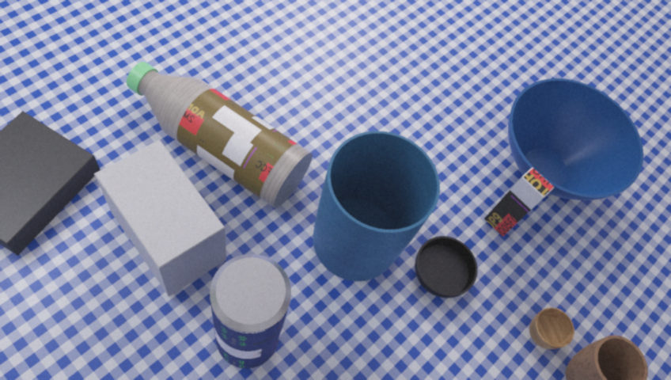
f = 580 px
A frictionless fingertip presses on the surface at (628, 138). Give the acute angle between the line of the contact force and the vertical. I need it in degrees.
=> 71
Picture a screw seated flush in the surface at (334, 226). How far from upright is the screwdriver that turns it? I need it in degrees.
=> 89
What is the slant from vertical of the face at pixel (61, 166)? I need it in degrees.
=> 90
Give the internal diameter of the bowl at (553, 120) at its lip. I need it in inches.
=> 5
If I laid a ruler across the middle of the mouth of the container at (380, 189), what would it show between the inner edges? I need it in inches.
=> 3
